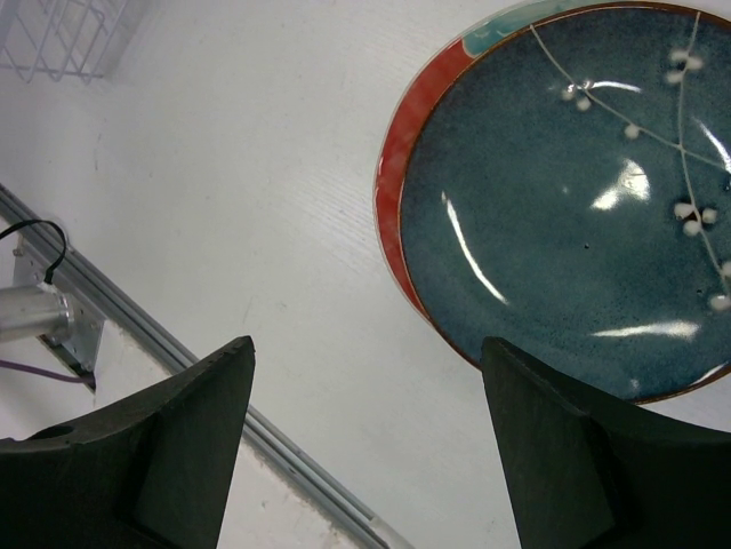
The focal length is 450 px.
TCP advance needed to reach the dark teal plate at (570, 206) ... 117 millimeters
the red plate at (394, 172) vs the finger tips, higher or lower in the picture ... higher
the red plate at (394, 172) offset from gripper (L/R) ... 19 millimeters to the right
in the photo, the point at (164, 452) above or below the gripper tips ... below
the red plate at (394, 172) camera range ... 303 millimeters
